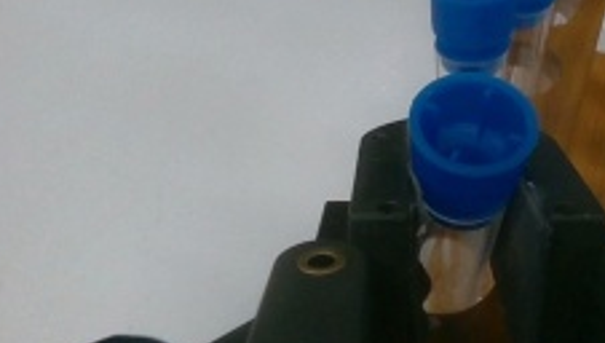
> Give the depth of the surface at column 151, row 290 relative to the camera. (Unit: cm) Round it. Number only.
22
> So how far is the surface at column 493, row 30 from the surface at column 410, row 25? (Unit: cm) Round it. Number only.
22
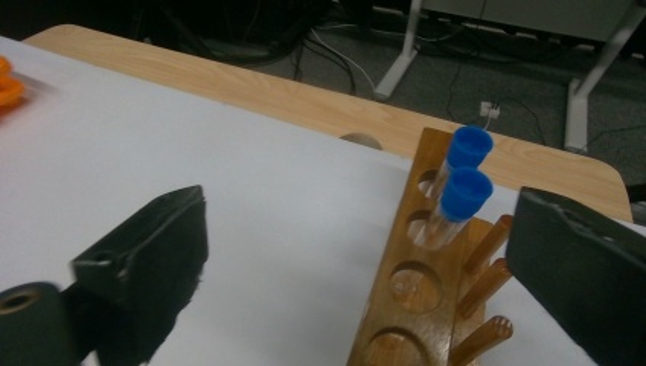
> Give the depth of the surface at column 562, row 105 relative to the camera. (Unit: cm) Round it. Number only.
139
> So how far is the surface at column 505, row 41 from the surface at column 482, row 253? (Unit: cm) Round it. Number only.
193
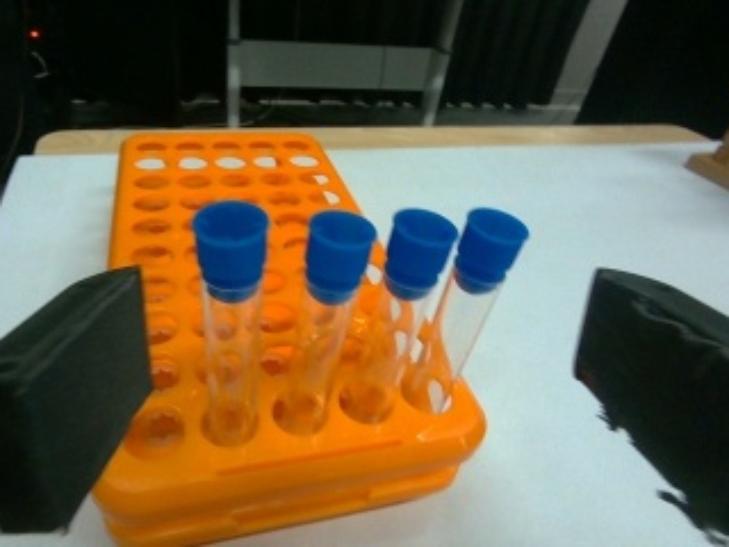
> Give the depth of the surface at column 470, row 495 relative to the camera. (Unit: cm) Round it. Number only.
20
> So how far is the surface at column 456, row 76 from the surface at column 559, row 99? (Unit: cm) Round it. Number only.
71
